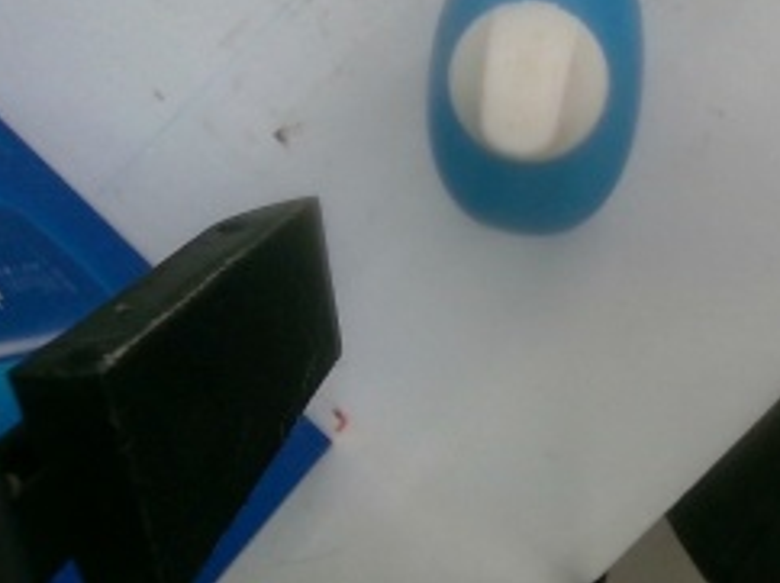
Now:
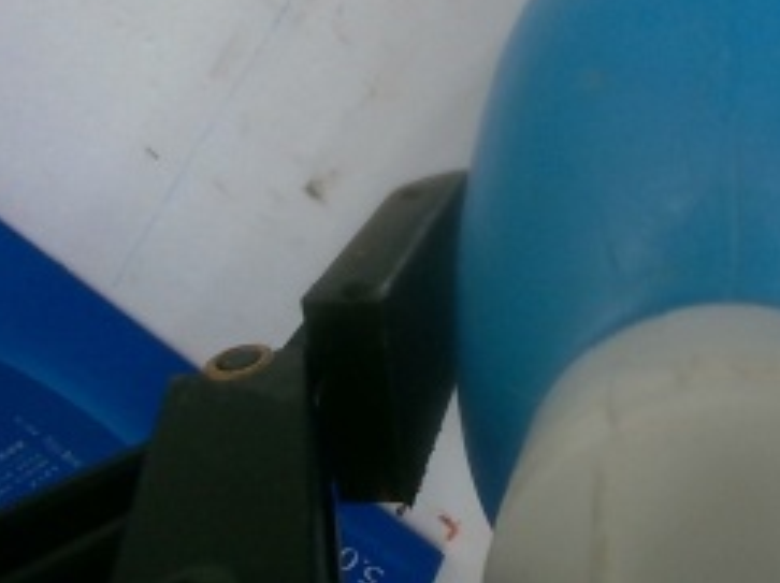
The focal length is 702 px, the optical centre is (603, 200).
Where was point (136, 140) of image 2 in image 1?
[148, 84]
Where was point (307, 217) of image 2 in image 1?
[271, 155]
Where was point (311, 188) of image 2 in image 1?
[278, 134]
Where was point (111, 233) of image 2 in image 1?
[107, 153]
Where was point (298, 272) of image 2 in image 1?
[252, 196]
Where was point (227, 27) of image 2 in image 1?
[239, 13]
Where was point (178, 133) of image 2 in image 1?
[183, 83]
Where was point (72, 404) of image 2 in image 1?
[67, 256]
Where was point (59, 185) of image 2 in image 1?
[74, 111]
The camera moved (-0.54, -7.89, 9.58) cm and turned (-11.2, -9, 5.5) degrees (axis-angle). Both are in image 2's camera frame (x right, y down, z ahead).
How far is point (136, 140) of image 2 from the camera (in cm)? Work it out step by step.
In image 1: (148, 84)
Lens distortion: small
With the camera's turn undone = (148, 84) rotated by (11.2, 9, -5.5) degrees = (261, -9)
Disparity in y = -9 - 140 = -149 px
Pixels from centre = -9 - 200 = -209 px
Depth = (focal length × move down - pixels from centre × move ahead) / disparity = (702 × (-7.89) - (-209) × 9.58) / (-149) = (-5538.78 - (-2002.22)) / (-149) = -3536.56 / (-149) = 23.7 cm
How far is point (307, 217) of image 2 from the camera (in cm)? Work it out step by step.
In image 1: (271, 155)
Lens distortion: small
With the camera's turn undone = (271, 155) rotated by (11.2, 9, -5.5) degrees = (382, 47)
Disparity in y = 47 - 217 = -170 px
Pixels from centre = 47 - 200 = -153 px
Depth = (focal length × move down - pixels from centre × move ahead) / disparity = (702 × (-7.89) - (-153) × 9.58) / (-170) = (-5538.78 - (-1465.74)) / (-170) = -4073.04 / (-170) = 24.0 cm
